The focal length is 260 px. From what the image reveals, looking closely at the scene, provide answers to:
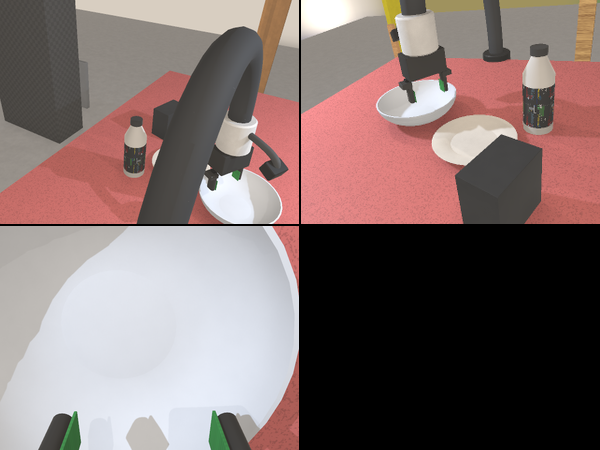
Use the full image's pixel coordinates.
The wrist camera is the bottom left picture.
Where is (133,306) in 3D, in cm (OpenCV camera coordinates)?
(-1.0, -2.0, 16.4)

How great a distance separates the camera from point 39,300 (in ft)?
0.527

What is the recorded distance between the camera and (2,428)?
0.517 feet

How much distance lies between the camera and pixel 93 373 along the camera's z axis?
0.596ft

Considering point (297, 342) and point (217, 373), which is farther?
point (217, 373)

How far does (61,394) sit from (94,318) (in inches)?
2.31

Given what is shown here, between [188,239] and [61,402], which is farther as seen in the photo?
[61,402]

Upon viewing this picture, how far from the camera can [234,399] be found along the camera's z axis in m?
0.162

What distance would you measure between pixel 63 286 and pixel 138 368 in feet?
0.235

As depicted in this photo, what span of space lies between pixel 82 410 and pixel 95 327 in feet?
0.198

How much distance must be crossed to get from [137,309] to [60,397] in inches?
3.17

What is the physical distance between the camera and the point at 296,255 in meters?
0.157

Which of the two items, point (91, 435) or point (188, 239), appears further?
point (91, 435)

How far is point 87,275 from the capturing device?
0.514 feet

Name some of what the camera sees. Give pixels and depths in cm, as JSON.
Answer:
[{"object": "bowl", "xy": [143, 332], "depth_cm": 17.1}]

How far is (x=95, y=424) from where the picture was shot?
0.601 ft

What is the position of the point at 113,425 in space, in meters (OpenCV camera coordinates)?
(-0.025, 0.061, 0.184)

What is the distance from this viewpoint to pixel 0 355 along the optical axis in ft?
0.524
